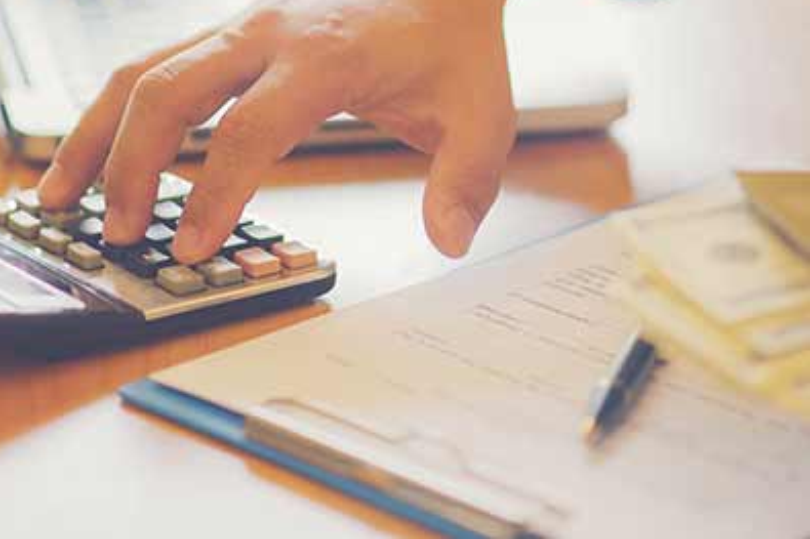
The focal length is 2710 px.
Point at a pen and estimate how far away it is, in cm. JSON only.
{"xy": [620, 388], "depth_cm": 77.5}
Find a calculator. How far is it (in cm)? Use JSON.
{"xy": [70, 271], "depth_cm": 83.4}
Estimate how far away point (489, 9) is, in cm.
92.4
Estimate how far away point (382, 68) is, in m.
0.885
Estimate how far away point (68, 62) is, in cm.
105.6
